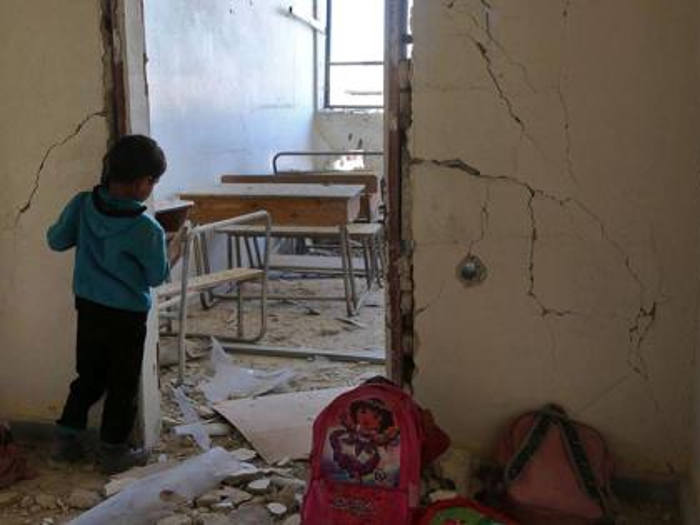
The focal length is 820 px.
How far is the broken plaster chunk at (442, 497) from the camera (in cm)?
230.1
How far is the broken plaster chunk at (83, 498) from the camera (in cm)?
242.2
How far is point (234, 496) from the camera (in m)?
2.453
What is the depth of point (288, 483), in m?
2.516
